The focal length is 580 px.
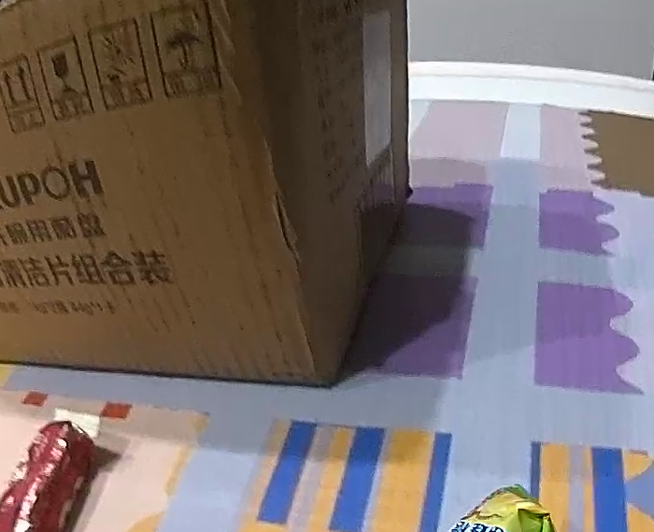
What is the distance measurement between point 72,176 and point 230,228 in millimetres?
57

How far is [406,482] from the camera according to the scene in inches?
6.24

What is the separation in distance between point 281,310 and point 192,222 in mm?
39

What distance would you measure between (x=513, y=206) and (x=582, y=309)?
0.09 meters

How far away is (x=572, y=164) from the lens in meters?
0.33

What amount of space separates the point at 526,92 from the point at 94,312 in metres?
0.40

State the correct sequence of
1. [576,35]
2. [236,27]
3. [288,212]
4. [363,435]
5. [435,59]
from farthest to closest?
[435,59] → [576,35] → [363,435] → [288,212] → [236,27]

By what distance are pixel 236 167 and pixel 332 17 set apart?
0.173 ft

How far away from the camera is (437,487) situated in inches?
6.10

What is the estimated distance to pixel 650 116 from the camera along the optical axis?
0.40 metres

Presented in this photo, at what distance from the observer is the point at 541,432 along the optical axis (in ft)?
0.54

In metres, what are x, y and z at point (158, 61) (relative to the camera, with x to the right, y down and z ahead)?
(-0.045, -0.053, 0.138)

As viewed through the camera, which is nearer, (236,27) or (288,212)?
(236,27)

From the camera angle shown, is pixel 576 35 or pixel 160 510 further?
pixel 576 35

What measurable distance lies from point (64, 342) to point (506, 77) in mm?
445

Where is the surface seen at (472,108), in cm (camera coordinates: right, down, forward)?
(10.5, -12.6, 43.2)

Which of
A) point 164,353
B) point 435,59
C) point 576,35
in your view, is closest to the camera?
point 164,353

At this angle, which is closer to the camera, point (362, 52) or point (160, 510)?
point (160, 510)

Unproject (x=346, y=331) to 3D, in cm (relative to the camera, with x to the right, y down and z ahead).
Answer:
(0.7, 2.3, 20.3)

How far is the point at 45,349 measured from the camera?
230mm

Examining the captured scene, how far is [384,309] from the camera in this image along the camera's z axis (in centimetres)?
22.8

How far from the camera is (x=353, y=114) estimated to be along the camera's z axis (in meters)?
0.19

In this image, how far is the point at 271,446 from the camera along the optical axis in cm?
18.0
